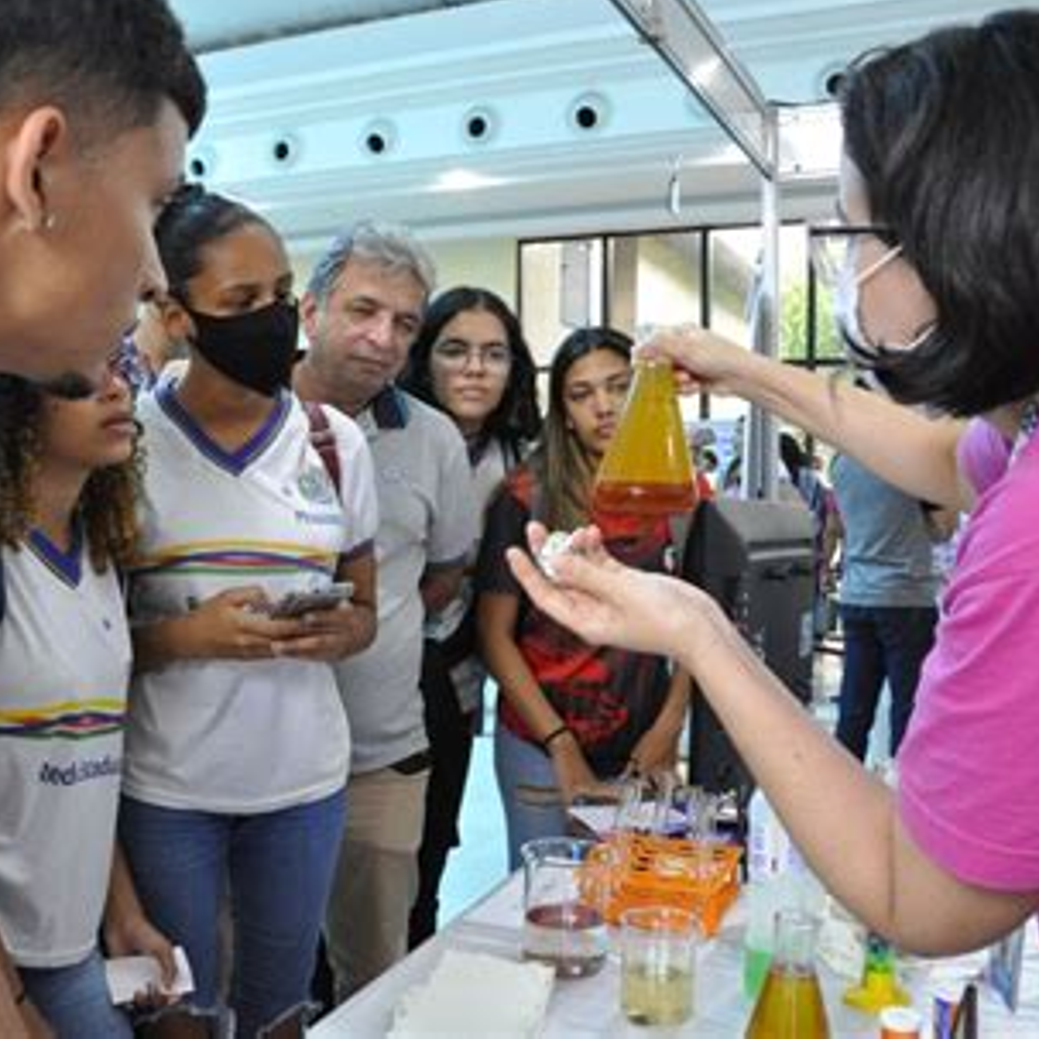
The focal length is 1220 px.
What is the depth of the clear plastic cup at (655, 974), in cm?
118.3
